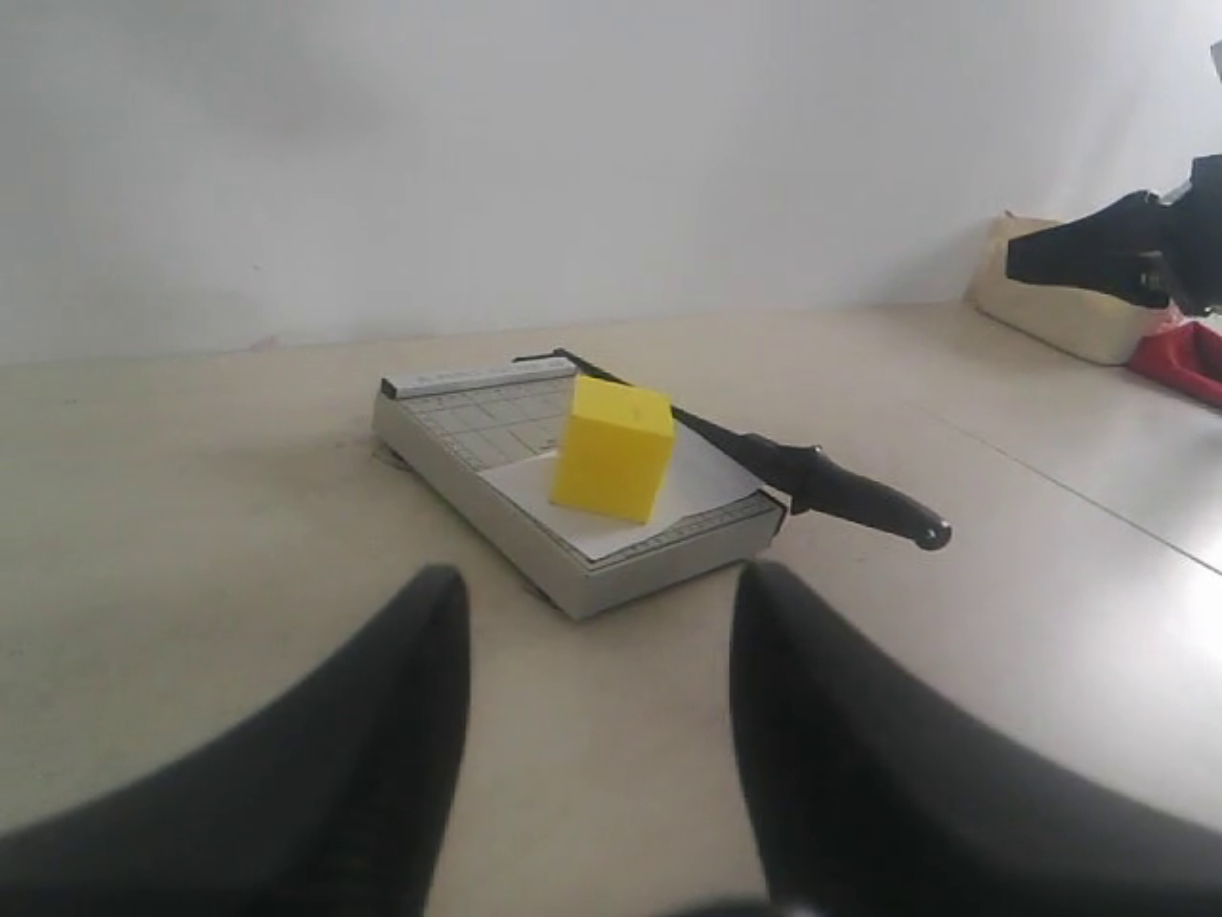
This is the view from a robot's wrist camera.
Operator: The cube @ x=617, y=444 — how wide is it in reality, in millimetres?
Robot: Around 62 mm.
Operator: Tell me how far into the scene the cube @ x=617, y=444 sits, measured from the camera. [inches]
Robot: Around 20.6 in.
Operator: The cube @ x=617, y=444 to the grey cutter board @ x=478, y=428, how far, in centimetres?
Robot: Around 11.9 cm.
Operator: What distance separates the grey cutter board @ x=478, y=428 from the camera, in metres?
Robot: Around 0.602 m.
